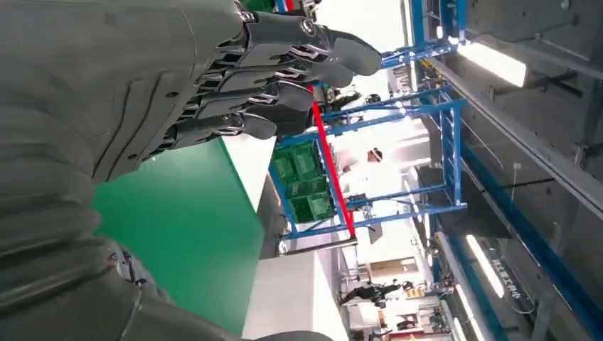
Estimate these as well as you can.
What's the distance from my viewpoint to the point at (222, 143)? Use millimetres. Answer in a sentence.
Looking through the camera, the point at (222, 143) is about 835 millimeters away.

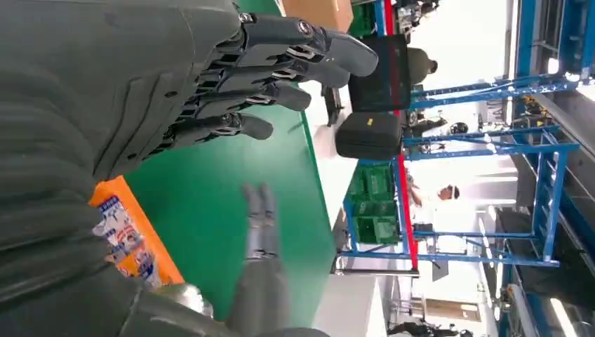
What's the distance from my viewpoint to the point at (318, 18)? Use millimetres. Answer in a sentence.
Looking through the camera, the point at (318, 18) is about 745 millimeters away.

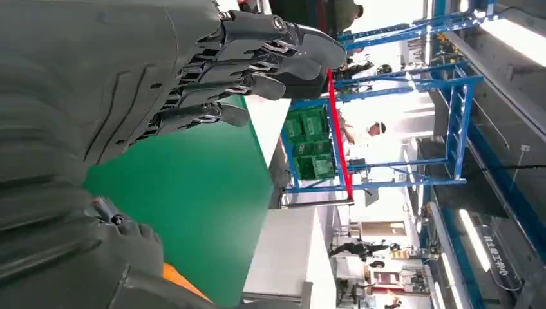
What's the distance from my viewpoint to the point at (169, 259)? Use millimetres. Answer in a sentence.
Looking through the camera, the point at (169, 259) is about 467 millimeters away.

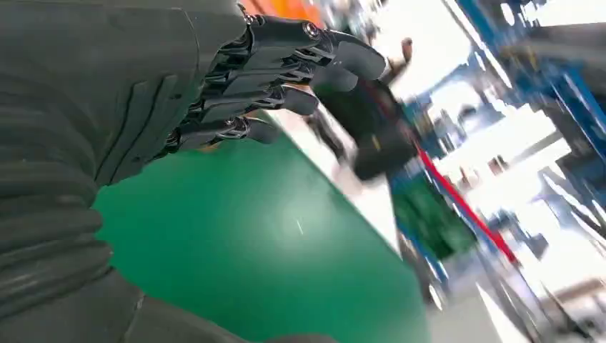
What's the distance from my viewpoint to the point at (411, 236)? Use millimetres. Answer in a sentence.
Looking through the camera, the point at (411, 236) is about 2747 millimeters away.

